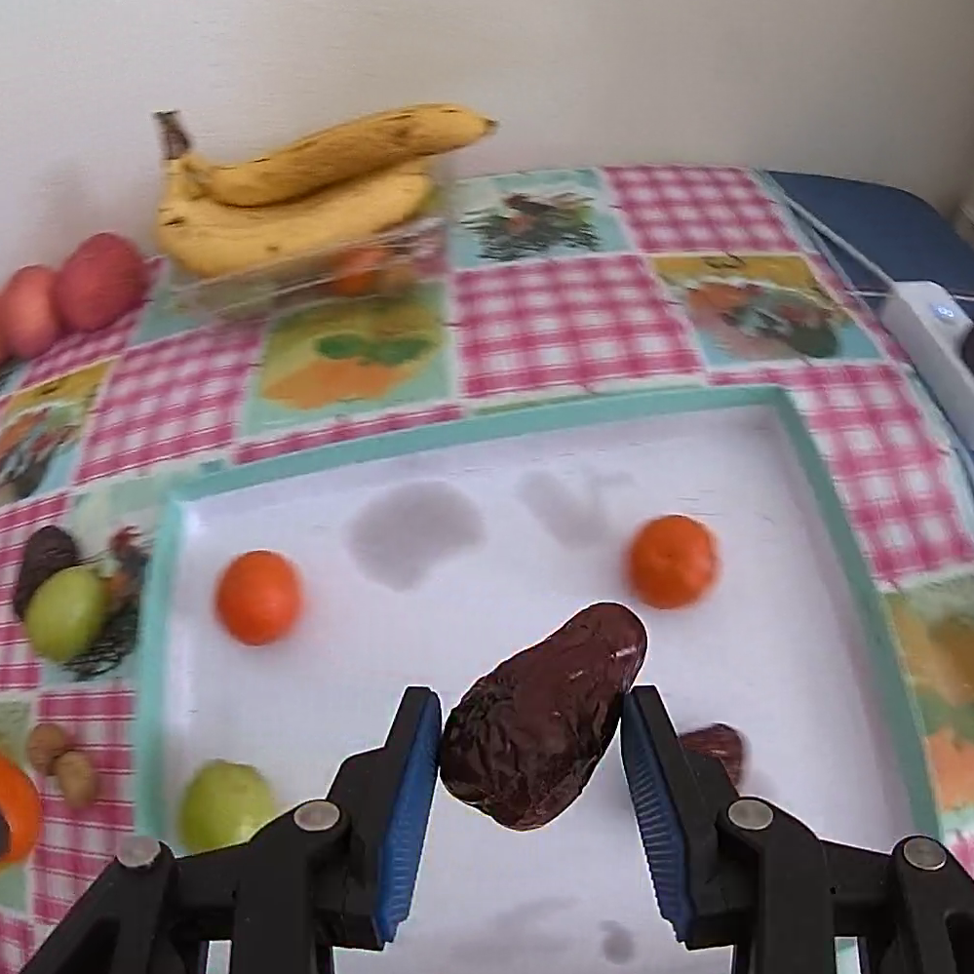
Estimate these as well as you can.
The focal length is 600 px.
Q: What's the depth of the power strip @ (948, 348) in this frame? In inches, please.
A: 10.6 inches
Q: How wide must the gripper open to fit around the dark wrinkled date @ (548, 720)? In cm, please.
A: 2.8 centimetres
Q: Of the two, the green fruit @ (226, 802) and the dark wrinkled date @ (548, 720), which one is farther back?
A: The green fruit
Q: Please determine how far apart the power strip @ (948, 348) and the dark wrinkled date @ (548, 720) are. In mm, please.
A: 326 millimetres
